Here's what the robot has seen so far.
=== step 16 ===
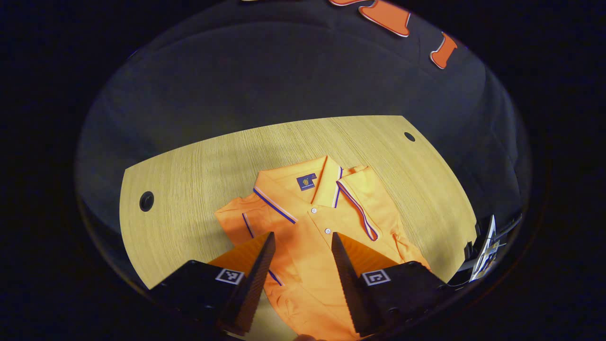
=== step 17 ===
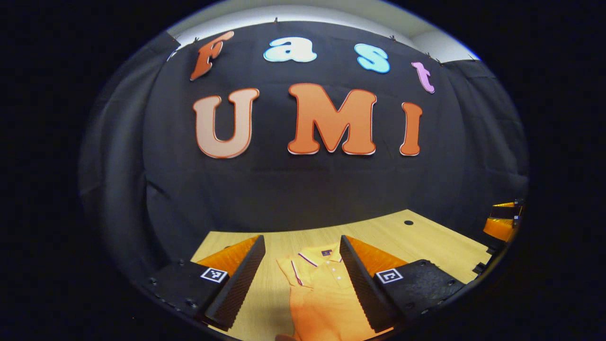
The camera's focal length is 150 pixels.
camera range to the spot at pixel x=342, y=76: 0.475 metres
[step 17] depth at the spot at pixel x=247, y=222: 0.608 metres
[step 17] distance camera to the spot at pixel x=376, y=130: 0.549 metres
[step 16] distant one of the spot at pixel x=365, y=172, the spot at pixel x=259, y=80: the spot at pixel x=365, y=172
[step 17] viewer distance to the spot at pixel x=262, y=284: 0.296 metres
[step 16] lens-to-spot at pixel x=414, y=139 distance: 0.429 metres
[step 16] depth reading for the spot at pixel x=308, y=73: 0.238 metres
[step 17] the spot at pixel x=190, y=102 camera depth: 0.438 metres
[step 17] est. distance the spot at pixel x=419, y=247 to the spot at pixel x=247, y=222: 0.723 metres
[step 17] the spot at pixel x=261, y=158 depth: 0.544 metres
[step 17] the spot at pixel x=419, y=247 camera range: 0.375 metres
